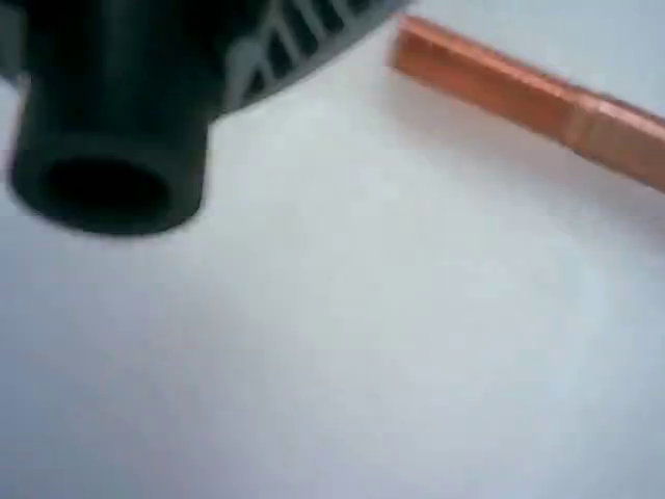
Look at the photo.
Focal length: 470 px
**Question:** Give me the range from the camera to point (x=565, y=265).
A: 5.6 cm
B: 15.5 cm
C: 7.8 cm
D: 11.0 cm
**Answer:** B: 15.5 cm

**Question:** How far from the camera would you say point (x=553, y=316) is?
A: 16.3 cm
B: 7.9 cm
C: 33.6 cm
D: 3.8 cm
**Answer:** A: 16.3 cm

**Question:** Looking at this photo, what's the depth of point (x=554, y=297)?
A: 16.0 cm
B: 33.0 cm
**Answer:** A: 16.0 cm

